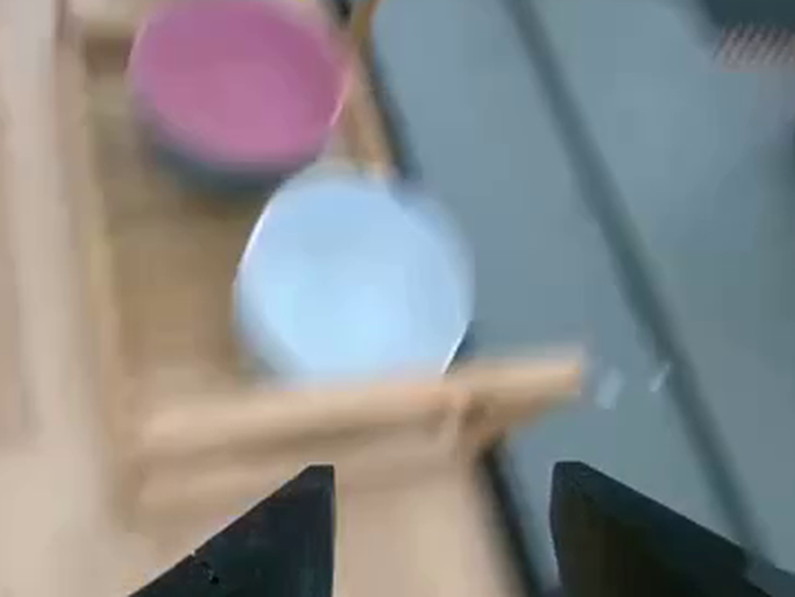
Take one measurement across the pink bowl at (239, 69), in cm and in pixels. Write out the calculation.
Real size: about 15.0 cm
Edges: (134, 50), (340, 109)
Size in the image = sqrt((340 - 134)^2 + (109 - 50)^2) = 214 px
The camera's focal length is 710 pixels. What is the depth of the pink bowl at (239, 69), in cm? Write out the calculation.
Depth = focal length * real size / size in the image = 710 * 15.0 / 214 = 49.8 cm
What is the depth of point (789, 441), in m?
1.846
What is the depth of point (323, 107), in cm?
52.3
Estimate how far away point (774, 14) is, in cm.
268.2
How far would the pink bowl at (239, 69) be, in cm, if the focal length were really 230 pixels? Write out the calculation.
Depth = focal length * real size / size in the image = 230 * 15.0 / 214 = 16.1 cm
